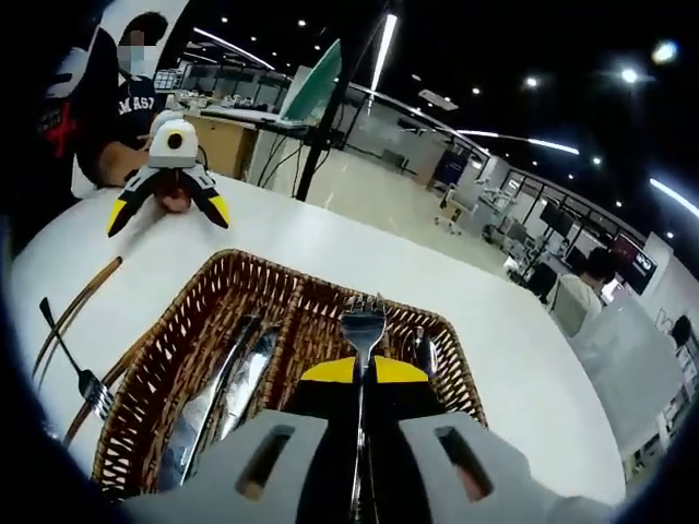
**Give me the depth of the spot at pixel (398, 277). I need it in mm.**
About 376 mm

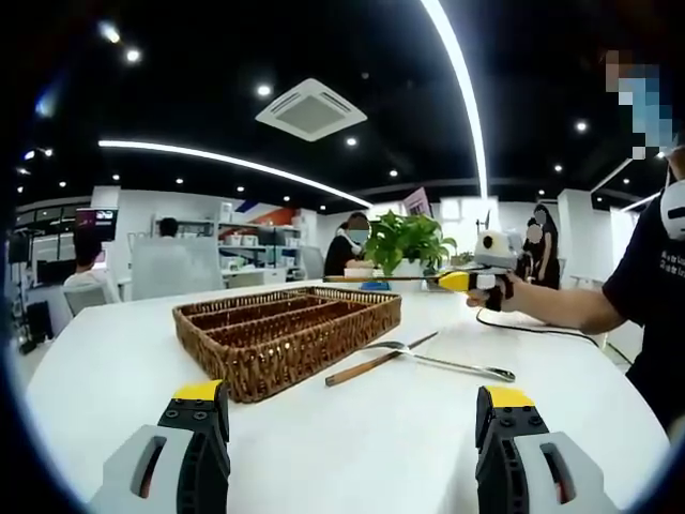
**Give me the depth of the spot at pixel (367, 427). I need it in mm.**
About 143 mm

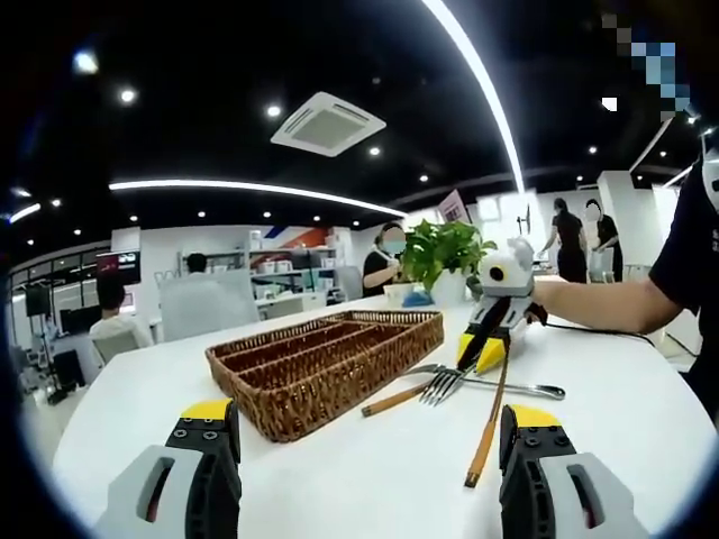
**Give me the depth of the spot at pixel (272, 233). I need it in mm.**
About 4945 mm

